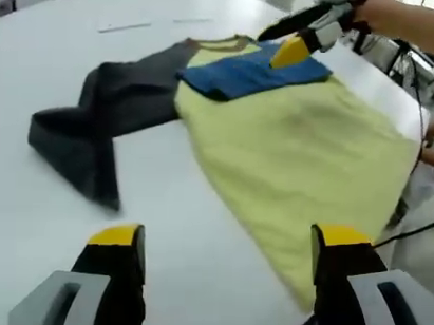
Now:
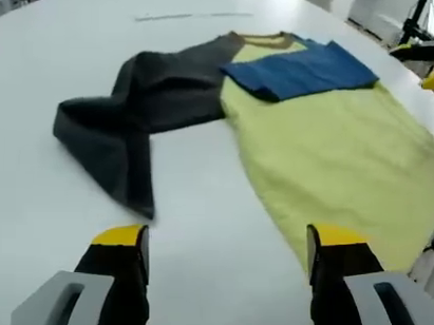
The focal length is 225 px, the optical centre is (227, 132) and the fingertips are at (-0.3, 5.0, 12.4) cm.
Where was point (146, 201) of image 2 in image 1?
[112, 195]
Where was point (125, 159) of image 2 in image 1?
[92, 161]
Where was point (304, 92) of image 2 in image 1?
[256, 90]
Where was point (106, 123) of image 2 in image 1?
[74, 130]
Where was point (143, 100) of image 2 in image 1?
[105, 107]
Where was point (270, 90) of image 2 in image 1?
[221, 90]
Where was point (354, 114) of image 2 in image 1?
[307, 107]
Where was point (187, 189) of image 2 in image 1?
[148, 184]
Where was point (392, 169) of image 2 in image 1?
[347, 155]
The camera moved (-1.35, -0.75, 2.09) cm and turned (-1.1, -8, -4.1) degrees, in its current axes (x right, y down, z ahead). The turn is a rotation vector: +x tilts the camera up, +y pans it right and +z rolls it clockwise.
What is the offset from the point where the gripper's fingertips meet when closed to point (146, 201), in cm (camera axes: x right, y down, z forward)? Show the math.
Match in image 1: (112, 195)
Lens distortion: too large to triangulate
Depth by eye ≈ 15.8 cm
Right of the camera ≈ -6.1 cm
Down from the camera ≈ 5.3 cm
From the fingertips = (right, down, depth) - fingertips = (-6.1, 5.3, 15.8) - (-0.3, 5.0, 12.4) = (-5.8, 0.3, 3.4) cm
Would the fingertips close on that exact spot? no
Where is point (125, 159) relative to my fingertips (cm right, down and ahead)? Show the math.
Match in image 1: (92, 161)
Lens distortion: noticeable, but triangulation still works here
With the camera's turn undone = (92, 161) rotated by (1.1, 8, 4.1) degrees = (130, 147)
Disparity in y = 147 - 159 = -12 px
Pixels from centre = 147 - 132 = 15 px
Depth = (focal length · move down - pixels from centre · move ahead) / disparity = (225 · (-0.75) - 15 · 2.09) / (-12) = (-168.75 - 31.35) / (-12) = -200.1 / (-12) = 16.7 cm
Right of the camera ≈ -8.2 cm
Down from the camera ≈ 2.2 cm
From the fingertips = (right, down, depth) - fingertips = (-8.2, 2.2, 16.7) - (-0.3, 5.0, 12.4) = (-7.9, -2.8, 4.3) cm
Would the fingertips close on that exact spot? no
